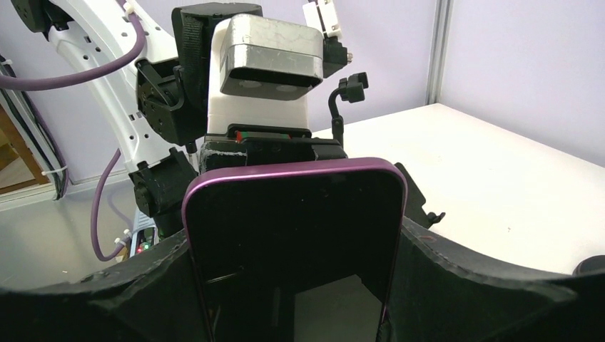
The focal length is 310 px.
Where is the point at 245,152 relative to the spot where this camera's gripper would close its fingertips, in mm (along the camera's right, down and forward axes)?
(-27, -29, 4)

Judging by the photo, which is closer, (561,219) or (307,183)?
(307,183)

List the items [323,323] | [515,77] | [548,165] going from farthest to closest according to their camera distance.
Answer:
[515,77] → [548,165] → [323,323]

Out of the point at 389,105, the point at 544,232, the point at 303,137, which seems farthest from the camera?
the point at 389,105

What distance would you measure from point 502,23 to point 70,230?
1010mm

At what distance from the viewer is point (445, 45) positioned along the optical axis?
2.872ft

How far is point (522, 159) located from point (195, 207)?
72.9 cm

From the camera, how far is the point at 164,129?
0.278m

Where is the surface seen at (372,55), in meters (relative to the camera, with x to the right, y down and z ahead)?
(0.189, -0.322, 0.840)

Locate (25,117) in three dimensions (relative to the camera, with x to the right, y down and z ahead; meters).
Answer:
(-0.547, -0.111, 0.601)

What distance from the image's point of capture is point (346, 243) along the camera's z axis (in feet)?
0.343

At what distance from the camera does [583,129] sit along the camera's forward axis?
606mm

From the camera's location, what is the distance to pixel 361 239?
10.4 cm

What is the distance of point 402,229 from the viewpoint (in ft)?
0.369

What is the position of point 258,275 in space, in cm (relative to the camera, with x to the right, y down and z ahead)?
(-1.5, 3.5, 10.6)

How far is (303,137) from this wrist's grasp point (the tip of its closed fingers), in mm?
51

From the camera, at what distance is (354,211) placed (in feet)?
0.326

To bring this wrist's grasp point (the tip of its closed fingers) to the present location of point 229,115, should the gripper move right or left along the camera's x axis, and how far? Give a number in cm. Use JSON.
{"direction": "left", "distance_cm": 3.8}

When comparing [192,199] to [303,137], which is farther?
[303,137]

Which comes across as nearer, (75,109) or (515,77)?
(75,109)

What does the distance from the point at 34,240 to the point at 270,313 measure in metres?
0.641

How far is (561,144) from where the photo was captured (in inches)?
25.53

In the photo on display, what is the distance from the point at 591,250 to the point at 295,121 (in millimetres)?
486

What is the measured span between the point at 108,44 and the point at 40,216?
0.510 meters

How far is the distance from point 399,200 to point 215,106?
10.6cm

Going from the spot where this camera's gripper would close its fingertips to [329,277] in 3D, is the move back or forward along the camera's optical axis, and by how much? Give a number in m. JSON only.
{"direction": "back", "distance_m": 0.039}

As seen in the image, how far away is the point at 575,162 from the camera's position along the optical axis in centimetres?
60.5
